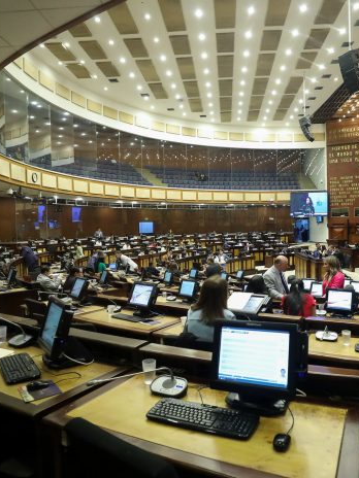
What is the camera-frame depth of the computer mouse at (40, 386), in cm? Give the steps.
Edge pixels: (26, 387), (51, 381)
True size parallel to the image plane ≈ 15.9 cm
Size in pixels = sqrt((51 - 26)^2 + (387 - 381)^2) = 26 px
Focal length ≈ 370 px
Distance from the camera = focal length * true size / size in pixels = 370 * 15.9 / 26 = 226.3 cm
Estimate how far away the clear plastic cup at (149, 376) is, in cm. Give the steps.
Edge pixels: (148, 358), (148, 386)
True size parallel to the image plane ≈ 18.2 cm
Size in pixels = 386 - 358 = 28 px
Distance from the camera = focal length * true size / size in pixels = 370 * 18.2 / 28 = 240.5 cm
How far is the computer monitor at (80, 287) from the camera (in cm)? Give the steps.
Edge pixels: (83, 277), (74, 300)
True size parallel to the image plane ≈ 35.0 cm
Size in pixels = sqrt((83 - 74)^2 + (300 - 277)^2) = 25 px
Distance from the camera = focal length * true size / size in pixels = 370 * 35.0 / 25 = 518.0 cm
